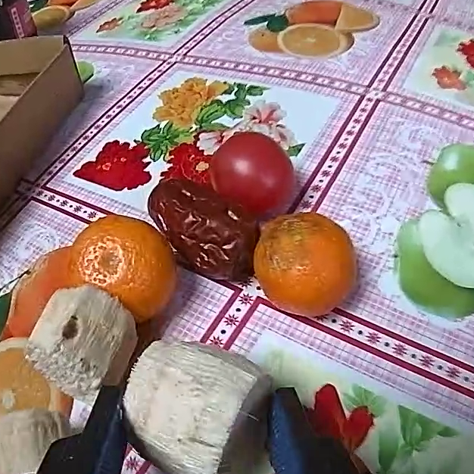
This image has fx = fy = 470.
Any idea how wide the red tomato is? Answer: Around 3.2 cm, I'd say.
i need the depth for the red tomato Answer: Roughly 15.9 cm from the viewpoint.
